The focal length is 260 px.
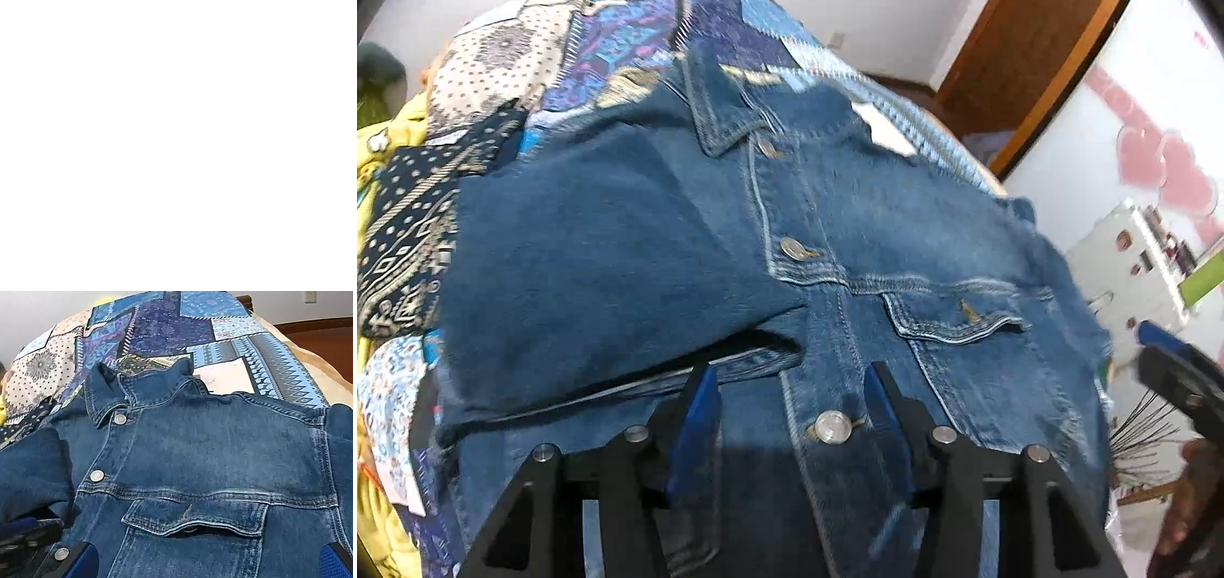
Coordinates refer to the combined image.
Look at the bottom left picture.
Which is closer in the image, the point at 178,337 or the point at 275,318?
the point at 178,337

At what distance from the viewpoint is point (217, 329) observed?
60.8 cm

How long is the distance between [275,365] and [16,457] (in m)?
0.39

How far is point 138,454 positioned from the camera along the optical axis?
308 millimetres

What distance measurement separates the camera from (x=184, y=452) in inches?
11.61

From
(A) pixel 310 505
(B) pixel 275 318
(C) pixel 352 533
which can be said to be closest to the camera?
(C) pixel 352 533

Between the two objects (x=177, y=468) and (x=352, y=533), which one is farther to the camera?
(x=177, y=468)

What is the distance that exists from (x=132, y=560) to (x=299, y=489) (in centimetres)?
15.7

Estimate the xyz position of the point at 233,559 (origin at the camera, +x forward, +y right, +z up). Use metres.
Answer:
(0.173, 0.041, -0.091)

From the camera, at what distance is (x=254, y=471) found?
24.2cm

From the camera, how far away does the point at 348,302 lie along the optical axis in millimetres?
1361

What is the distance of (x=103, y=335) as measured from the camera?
2.185 ft

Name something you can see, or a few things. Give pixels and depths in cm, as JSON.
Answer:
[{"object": "blue patchwork quilt", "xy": [172, 320], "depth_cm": 63.9}]

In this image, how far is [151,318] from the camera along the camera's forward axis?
0.63 m

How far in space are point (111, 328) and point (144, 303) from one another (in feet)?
0.38

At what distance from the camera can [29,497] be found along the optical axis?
25.0 centimetres

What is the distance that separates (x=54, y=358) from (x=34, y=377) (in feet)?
0.25

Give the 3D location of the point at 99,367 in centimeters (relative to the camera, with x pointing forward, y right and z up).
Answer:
(40.7, -12.6, 11.2)
